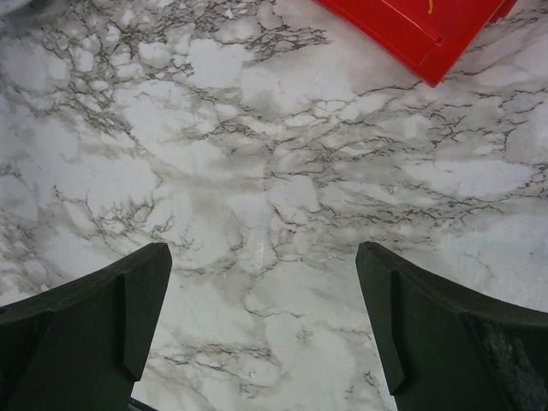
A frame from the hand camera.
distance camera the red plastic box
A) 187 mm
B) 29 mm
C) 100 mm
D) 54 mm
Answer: A
